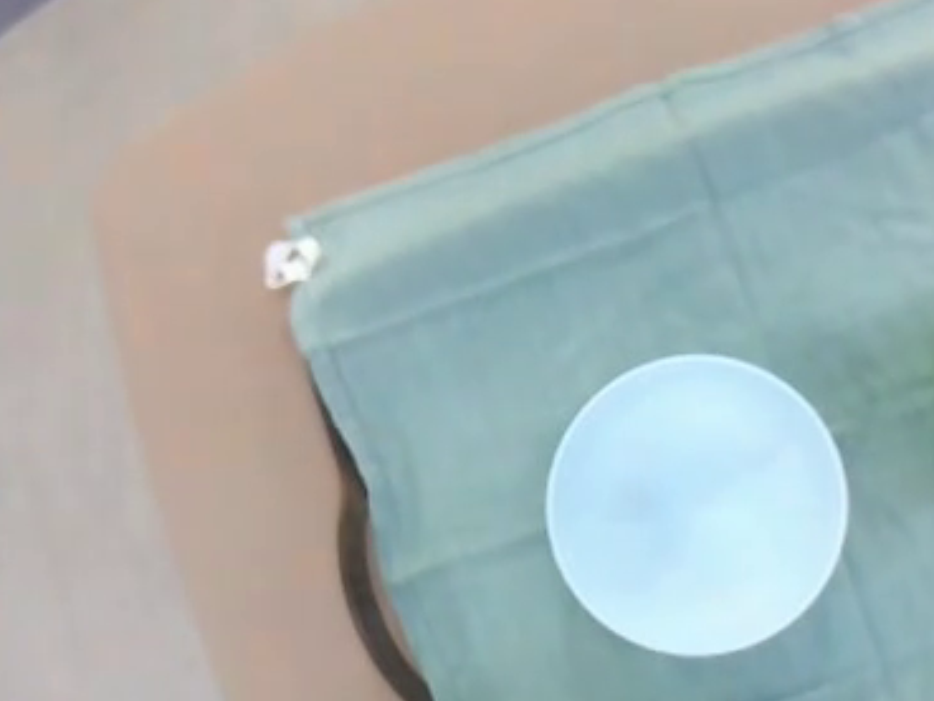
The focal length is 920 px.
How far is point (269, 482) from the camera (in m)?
0.402
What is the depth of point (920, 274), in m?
0.388
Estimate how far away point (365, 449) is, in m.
0.394
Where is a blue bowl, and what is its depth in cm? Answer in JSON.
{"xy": [694, 502], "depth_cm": 35.4}
